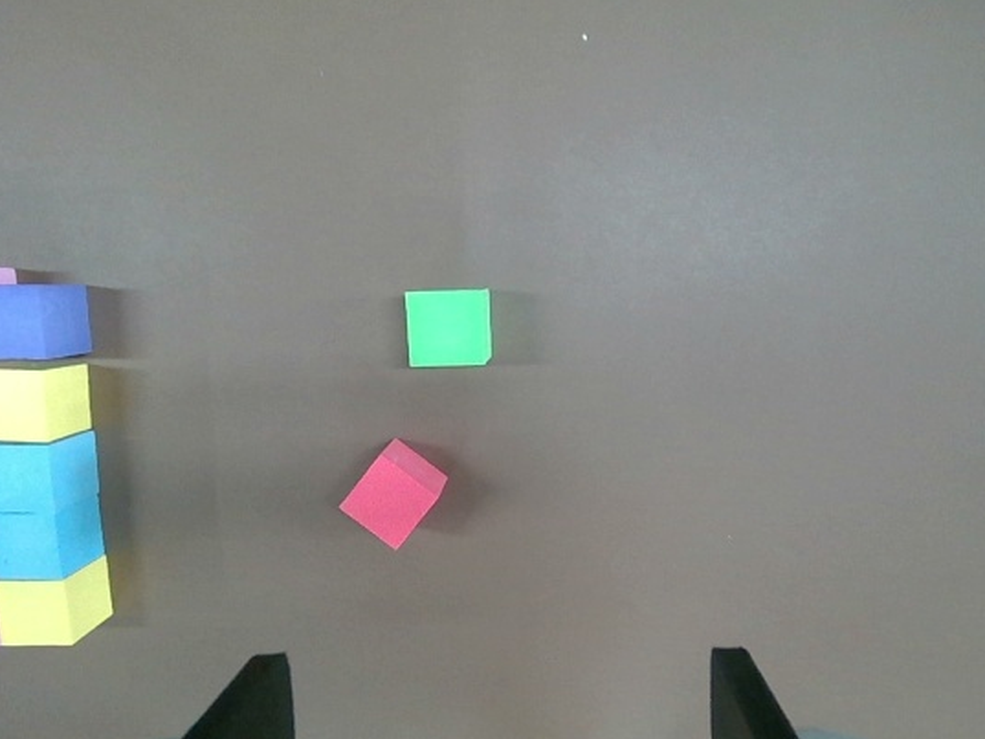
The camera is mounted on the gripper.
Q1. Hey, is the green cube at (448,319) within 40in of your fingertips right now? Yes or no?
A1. yes

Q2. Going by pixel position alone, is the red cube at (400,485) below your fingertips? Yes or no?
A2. no

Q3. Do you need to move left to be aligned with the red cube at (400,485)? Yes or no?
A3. yes

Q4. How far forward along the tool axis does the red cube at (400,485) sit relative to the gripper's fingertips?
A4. roughly 16.4in

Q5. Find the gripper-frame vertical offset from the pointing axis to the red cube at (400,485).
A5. 2.2in down

